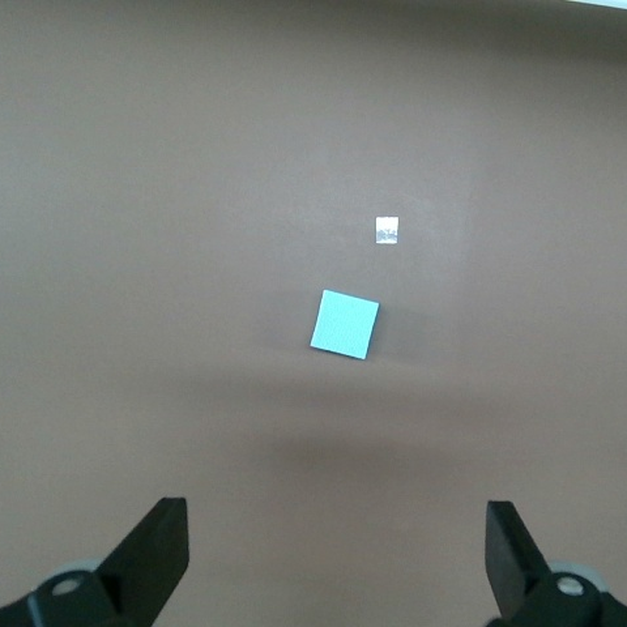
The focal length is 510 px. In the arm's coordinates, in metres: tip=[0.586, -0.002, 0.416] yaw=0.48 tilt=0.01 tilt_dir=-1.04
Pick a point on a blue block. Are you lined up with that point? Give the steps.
Blue block: pixel (345, 323)
Spot straight below the gripper: (361, 346)
Gap right in the picture ≈ -0.017 m
Gap up in the picture ≈ 0.024 m
Picture right, in the arm's axes = (cos(yaw), sin(yaw)) = (cos(0.48), sin(0.48)) = (0.887, 0.462)
Picture up, in the arm's axes = (-sin(yaw), cos(yaw)) = (-0.462, 0.887)
Move = gap right × picture right + gap up × picture up = -0.017 × (0.887, 0.462) + 0.024 × (-0.462, 0.887) = (-0.026, 0.013) m
Target = tip + move = (0.586, -0.002) + (-0.026, 0.013) = (0.560, 0.011) m
Length of the move = √((-0.026)² + 0.013²) = 0.029 m
Lined up (within 0.02 m)? 0.029 ≥ 0.02, so no
